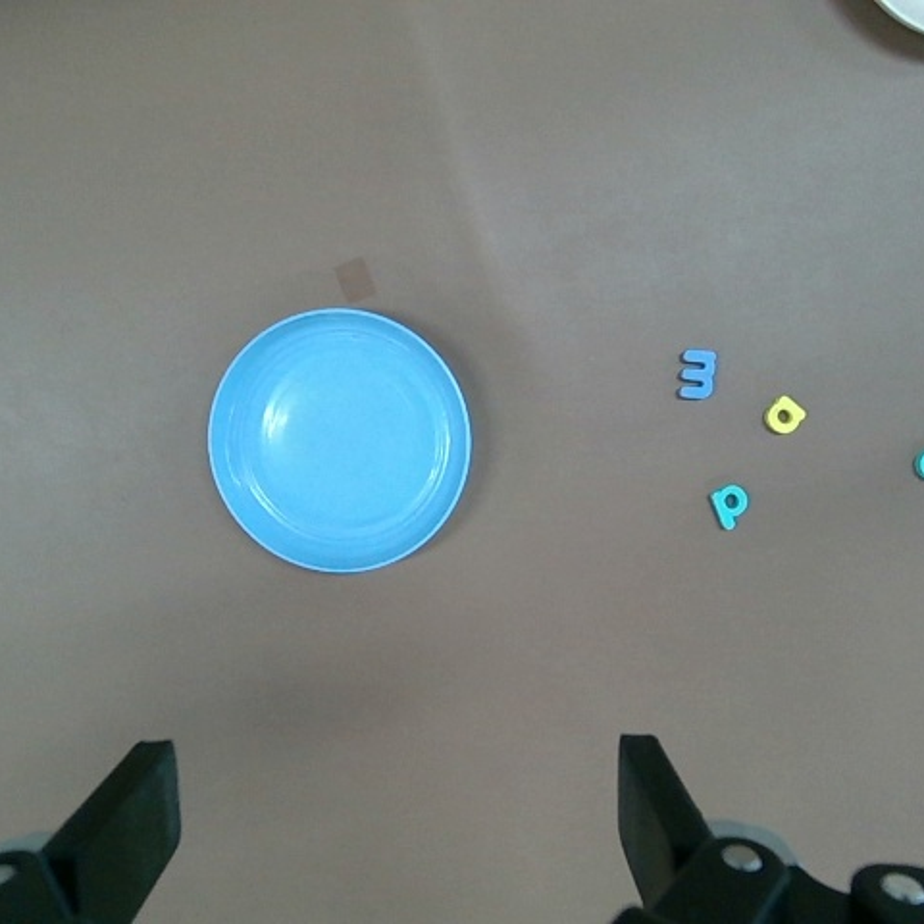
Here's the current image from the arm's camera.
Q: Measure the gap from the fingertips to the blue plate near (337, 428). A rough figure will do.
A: Approximately 17 in.
